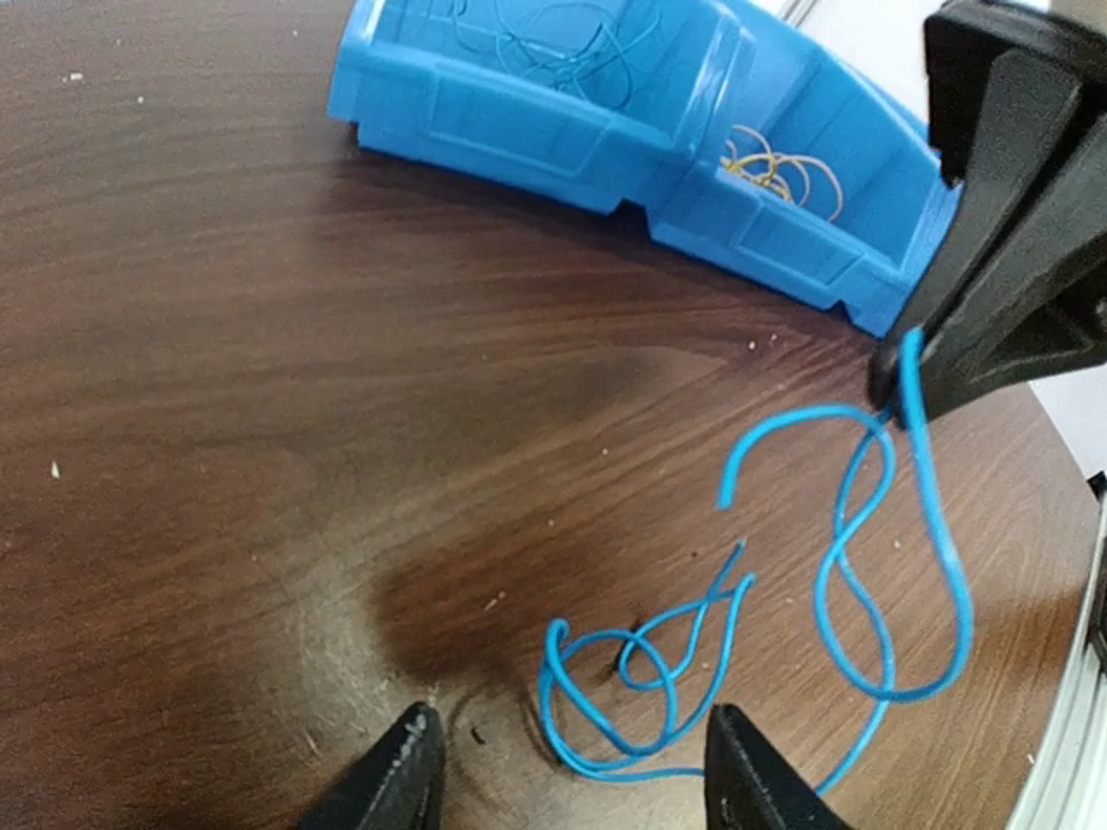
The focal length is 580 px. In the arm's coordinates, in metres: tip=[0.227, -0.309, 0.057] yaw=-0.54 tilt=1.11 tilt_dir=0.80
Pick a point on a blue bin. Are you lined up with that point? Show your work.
Blue bin: pixel (625, 121)
Spot straight below the gripper: (489, 753)
Gap right in the picture ≈ 0.016 m
Gap up in the picture ≈ 0.219 m
Picture right, in the arm's axes = (cos(yaw), sin(yaw)) = (cos(-0.54), sin(-0.54)) = (0.858, -0.514)
Picture up, in the arm's axes = (-sin(yaw), cos(yaw)) = (0.514, 0.858)
Move = gap right · picture right + gap up · picture up = 0.016 · (0.858, -0.514) + 0.219 · (0.514, 0.858) = (0.126, 0.180) m
New position = tip + move = (0.227, -0.309) + (0.126, 0.180) = (0.353, -0.129) m
Distance to move = √(0.126² + 0.180²) = 0.220 m
Lined up (within 0.02 m)? 0.220 ≥ 0.02, so no
